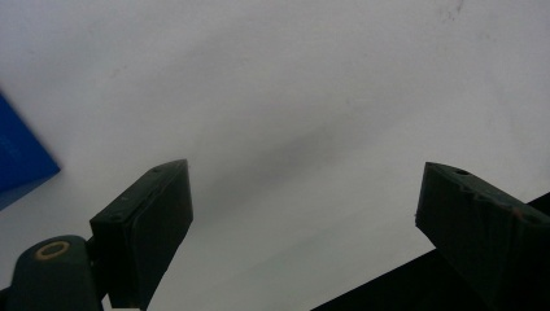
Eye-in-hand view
Is the surface at x=501, y=165 further away from the camera than the surface at x=457, y=185?
A. No
B. Yes
B

What depth does the camera see the surface at x=404, y=149 at?
A. 15.2 centimeters
B. 10.4 centimeters
A

Work out how far the surface at x=180, y=29 is from the camera's viewpoint.
A. 13.3 centimeters
B. 22.0 centimeters
A

What's the spatial distance between the surface at x=492, y=226 and the surface at x=180, y=29?
A. 29.0 centimeters
B. 14.0 centimeters
C. 59.8 centimeters
B

The surface at x=191, y=99 or the surface at x=492, y=226, farther from camera?
A. the surface at x=191, y=99
B. the surface at x=492, y=226
A

